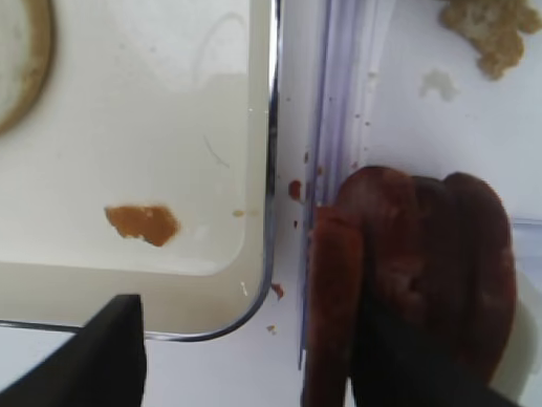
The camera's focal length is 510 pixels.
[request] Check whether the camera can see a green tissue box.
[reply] no
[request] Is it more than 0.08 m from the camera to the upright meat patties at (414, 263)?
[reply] yes
